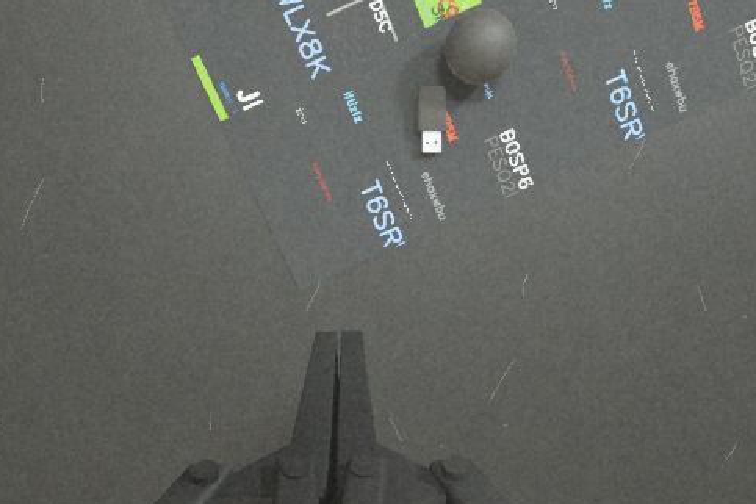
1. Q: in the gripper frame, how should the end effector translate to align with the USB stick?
right by 0.050 m; up by 0.034 m
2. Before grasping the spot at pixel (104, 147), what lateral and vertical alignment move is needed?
left by 0.146 m; up by 0.018 m
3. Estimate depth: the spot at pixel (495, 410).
0.394 m
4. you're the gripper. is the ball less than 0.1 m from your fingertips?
no
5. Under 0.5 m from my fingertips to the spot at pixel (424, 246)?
yes
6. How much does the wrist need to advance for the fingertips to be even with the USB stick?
0.231 m
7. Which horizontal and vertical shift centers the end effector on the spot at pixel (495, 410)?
right by 0.100 m; down by 0.154 m
